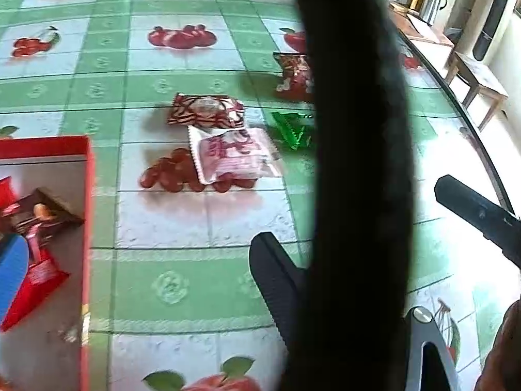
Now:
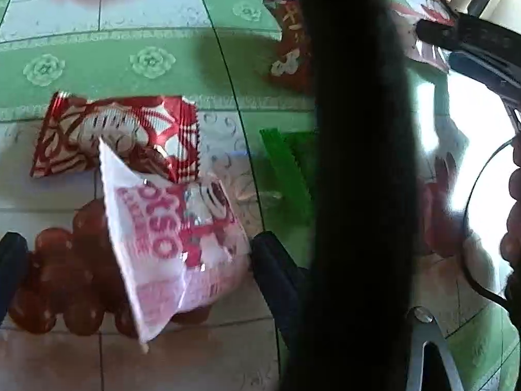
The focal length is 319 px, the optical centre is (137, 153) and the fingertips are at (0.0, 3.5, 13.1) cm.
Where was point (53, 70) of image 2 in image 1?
[167, 86]
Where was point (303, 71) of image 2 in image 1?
[293, 88]
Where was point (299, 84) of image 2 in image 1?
[290, 95]
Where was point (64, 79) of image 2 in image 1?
[174, 90]
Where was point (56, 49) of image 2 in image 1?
[167, 77]
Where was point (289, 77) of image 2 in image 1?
[285, 91]
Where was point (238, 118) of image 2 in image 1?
[260, 110]
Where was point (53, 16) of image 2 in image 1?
[159, 60]
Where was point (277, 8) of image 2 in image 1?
[280, 58]
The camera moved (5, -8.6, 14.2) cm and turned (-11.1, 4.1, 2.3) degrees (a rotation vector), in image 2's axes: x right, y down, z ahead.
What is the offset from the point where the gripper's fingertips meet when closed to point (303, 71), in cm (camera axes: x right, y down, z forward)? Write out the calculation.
Same point in image 1: (293, 88)
Lens distortion: significant, but it mostly cancels in the depth
Corrected for the turn = (293, 88) rotated by (11.1, -4.1, -2.3) degrees = (270, 17)
Shift in y = 17 - 71 = -54 px
Pixels from centre = 17 - 153 = -136 px
Depth = (focal length · move down - pixels from centre · move ahead) / shift = (319 · (-8.6) - (-136) · 14.2) / (-54) = (-2743.4 - (-1931.2)) / (-54) = -812.2 / (-54) = 15.0 cm
Right of the camera ≈ 8.9 cm
Down from the camera ≈ -4.4 cm
Offset = (right, down, depth) - fingertips = (8.9, -4.4, 15.0) - (0.0, 3.5, 13.1) = (8.9, -7.9, 1.9) cm
Would the fingertips close on that exact spot? no
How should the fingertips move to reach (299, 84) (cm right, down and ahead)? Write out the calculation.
Same point in image 1: (290, 95)
Lens distortion: significant, but it mostly cancels in the depth
Corrected for the turn = (290, 95) rotated by (11.1, -4.1, -2.3) degrees = (267, 25)
Shift in y = 25 - 84 = -59 px
Pixels from centre = 25 - 153 = -128 px
Depth = (focal length · move down - pixels from centre · move ahead) / shift = (319 · (-8.6) - (-128) · 14.2) / (-59) = (-2743.4 - (-1817.6)) / (-59) = -925.8 / (-59) = 15.7 cm
Right of the camera ≈ 9.0 cm
Down from the camera ≈ -3.8 cm
Offset = (right, down, depth) - fingertips = (9.0, -3.8, 15.7) - (0.0, 3.5, 13.1) = (9.0, -7.3, 2.6) cm
Would the fingertips close on that exact spot? no
